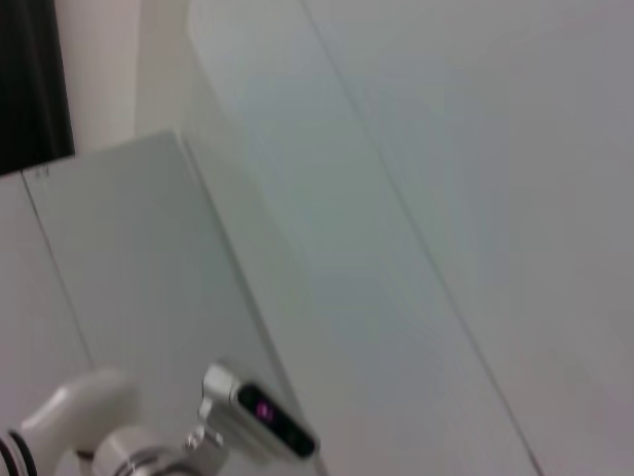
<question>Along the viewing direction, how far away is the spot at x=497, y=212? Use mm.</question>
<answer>569</answer>
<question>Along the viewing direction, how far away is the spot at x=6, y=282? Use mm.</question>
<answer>1383</answer>
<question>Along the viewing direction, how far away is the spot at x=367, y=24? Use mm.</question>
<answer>649</answer>
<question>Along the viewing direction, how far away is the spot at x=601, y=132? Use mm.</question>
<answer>450</answer>
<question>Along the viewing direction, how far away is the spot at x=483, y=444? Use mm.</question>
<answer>717</answer>
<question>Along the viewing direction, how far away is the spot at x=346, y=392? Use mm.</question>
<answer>1035</answer>
